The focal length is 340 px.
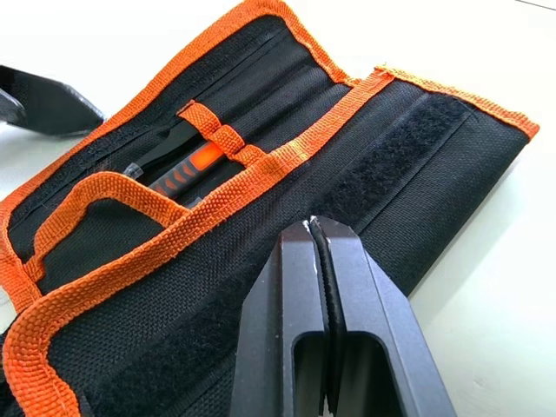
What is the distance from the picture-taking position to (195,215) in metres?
0.115

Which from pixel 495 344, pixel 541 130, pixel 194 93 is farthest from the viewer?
pixel 194 93

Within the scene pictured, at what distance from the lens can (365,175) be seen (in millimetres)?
116

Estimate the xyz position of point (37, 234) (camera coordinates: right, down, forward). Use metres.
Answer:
(-0.095, 0.011, 0.134)

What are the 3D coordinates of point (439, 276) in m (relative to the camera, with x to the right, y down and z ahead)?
(0.048, 0.021, 0.102)

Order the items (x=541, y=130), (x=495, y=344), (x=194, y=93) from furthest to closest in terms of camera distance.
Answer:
(x=194, y=93) > (x=541, y=130) > (x=495, y=344)

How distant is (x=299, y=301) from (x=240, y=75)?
122 mm

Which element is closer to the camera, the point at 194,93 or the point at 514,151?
the point at 514,151

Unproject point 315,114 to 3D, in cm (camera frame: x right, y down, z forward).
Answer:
(1.5, -3.8, 14.1)

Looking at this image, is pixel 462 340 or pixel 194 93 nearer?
pixel 462 340

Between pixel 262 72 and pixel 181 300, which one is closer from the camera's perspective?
pixel 181 300

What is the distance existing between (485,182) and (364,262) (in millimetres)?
71

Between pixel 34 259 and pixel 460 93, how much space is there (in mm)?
176

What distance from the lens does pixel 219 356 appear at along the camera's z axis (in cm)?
9.1

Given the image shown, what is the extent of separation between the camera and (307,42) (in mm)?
161

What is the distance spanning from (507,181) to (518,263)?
32 millimetres

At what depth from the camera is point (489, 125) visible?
0.399ft

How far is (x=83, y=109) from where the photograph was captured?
0.163m

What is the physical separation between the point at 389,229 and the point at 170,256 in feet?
0.233

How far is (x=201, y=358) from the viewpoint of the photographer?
9.2 centimetres

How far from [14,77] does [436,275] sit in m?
0.202

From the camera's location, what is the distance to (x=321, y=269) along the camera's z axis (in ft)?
0.234

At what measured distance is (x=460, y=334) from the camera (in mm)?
94
